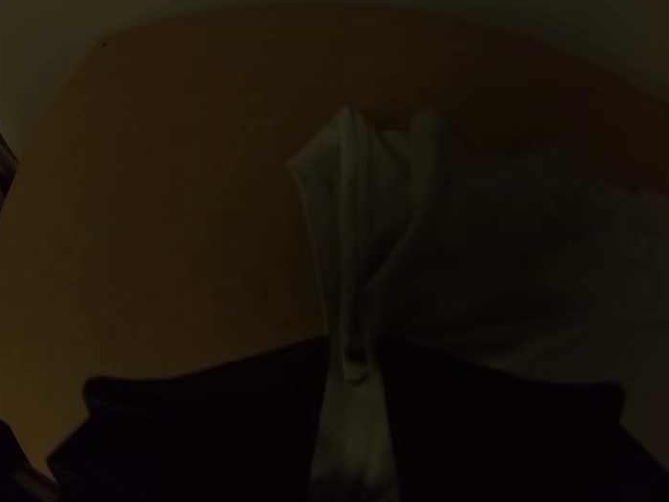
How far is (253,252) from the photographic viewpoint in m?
0.178

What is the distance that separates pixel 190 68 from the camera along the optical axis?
243mm

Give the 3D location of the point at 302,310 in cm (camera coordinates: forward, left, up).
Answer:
(15.9, 1.6, -2.9)

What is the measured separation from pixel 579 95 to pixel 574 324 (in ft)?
0.916

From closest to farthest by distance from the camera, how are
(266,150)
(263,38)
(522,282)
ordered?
(522,282), (266,150), (263,38)

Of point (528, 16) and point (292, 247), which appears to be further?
point (528, 16)

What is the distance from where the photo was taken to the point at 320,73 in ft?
0.782

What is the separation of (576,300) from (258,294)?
0.170m

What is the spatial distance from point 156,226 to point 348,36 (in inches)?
9.27

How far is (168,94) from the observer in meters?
0.229

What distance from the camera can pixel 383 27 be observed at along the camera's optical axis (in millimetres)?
274

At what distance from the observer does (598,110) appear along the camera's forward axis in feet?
0.815

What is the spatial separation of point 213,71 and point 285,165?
135 millimetres

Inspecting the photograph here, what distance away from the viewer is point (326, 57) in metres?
0.247

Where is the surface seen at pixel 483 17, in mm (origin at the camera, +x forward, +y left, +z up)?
(291, -172, 282)

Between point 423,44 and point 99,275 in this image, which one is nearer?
point 99,275

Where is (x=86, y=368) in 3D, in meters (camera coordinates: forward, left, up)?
(0.141, 0.144, -0.066)

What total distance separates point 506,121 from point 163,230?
0.257 meters

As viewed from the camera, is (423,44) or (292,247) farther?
(423,44)

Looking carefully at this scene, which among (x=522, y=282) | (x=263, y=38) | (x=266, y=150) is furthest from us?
(x=263, y=38)

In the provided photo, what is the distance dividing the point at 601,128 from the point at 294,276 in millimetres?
327

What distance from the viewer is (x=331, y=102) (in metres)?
0.221

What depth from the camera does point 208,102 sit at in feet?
0.736
